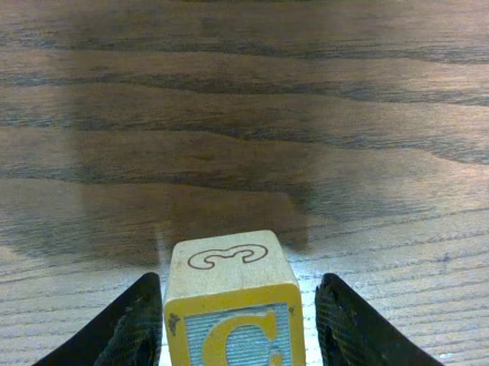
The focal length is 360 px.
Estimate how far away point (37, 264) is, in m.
0.102
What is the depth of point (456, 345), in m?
0.120
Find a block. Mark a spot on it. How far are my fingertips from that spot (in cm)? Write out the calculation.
Where the fingertips would meet: pixel (233, 294), depth ≈ 9.5 cm
Block: pixel (232, 309), depth ≈ 7.7 cm
Forward = object depth - fingertip depth = 7.7 - 9.5 = -1.8 cm
Right of the fingertips ≈ 0.0 cm
Down from the fingertips ≈ -0.3 cm
Straight-line distance = sqrt(forward^2 + right^2 + down^2) = sqrt((-1.8)^2 + 0.0^2 + (-0.3)^2) = 1.8 cm
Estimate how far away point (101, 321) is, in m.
0.069
